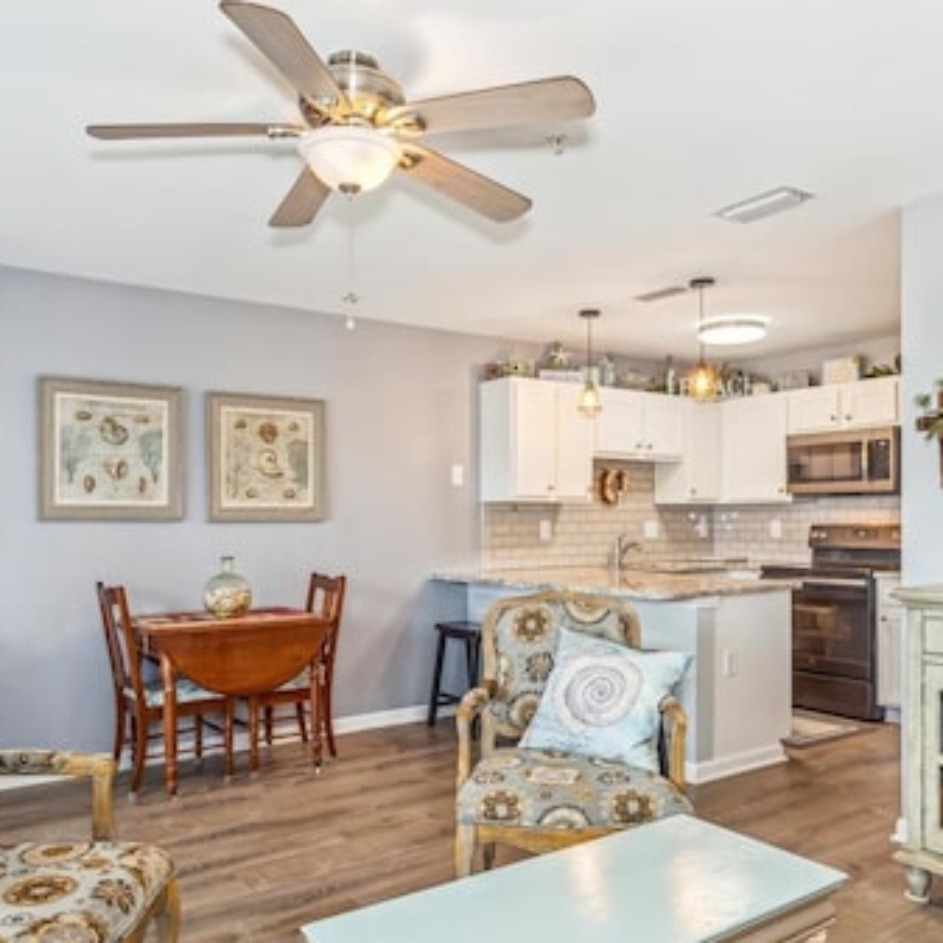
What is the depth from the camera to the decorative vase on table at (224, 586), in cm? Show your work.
Edges: (226, 555), (226, 618)
Real span parallel to the image plane ≈ 30.1 cm
Span in pixels = 618 - 555 = 63 px
Focal length ≈ 870 px
Distance from the camera = focal length × real span / span in pixels = 870 × 30.1 / 63 = 415.7 cm
